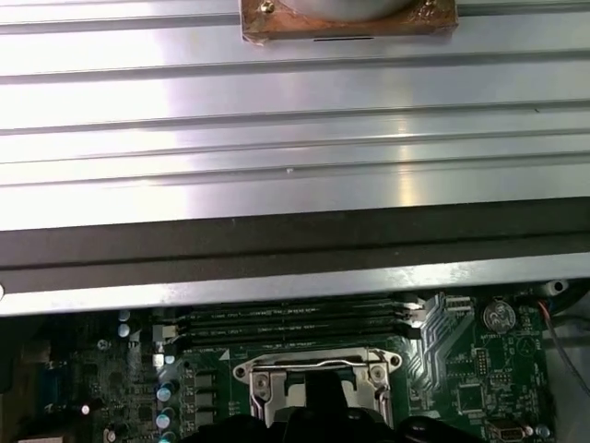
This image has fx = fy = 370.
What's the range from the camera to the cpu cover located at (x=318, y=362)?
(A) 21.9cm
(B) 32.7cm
A
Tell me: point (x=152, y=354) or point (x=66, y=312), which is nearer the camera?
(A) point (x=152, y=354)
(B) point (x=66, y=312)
B
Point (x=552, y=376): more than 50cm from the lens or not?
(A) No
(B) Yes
A
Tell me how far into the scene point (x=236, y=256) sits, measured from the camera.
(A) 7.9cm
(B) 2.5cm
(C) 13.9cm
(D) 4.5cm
A
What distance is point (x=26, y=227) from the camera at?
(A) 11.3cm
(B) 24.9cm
B
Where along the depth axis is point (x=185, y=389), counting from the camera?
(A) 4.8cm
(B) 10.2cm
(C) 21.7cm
C
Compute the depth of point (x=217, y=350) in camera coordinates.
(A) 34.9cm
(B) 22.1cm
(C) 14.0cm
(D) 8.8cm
B
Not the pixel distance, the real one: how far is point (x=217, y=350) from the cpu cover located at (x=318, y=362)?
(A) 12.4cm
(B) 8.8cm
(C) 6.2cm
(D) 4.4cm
C
